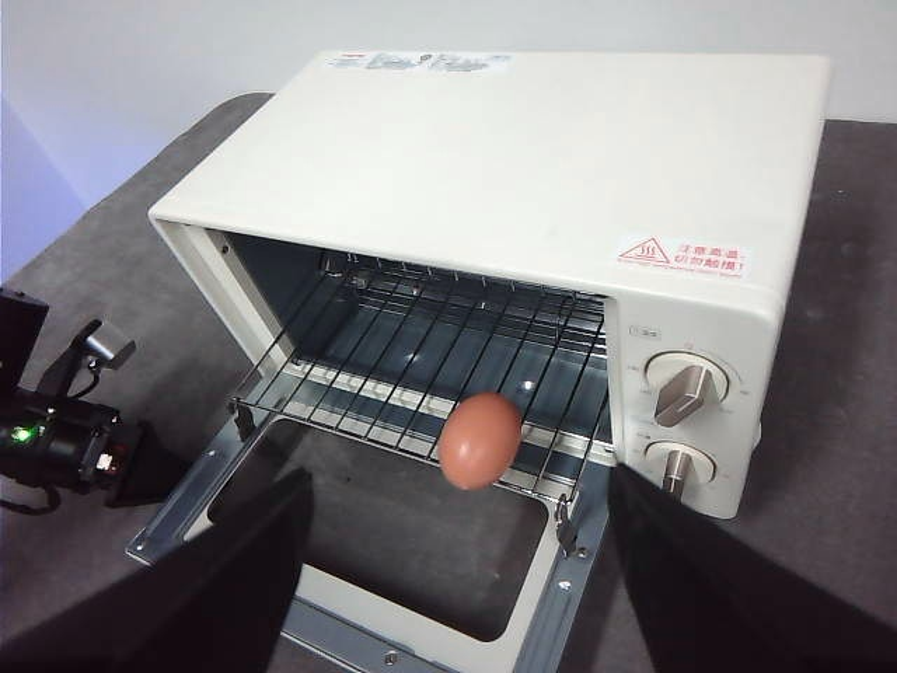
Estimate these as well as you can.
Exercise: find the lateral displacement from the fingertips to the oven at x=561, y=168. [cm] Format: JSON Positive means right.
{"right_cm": 5.3}
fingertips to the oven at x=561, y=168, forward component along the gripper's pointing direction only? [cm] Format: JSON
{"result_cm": 23.9}
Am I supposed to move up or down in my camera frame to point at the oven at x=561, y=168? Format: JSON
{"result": "up"}
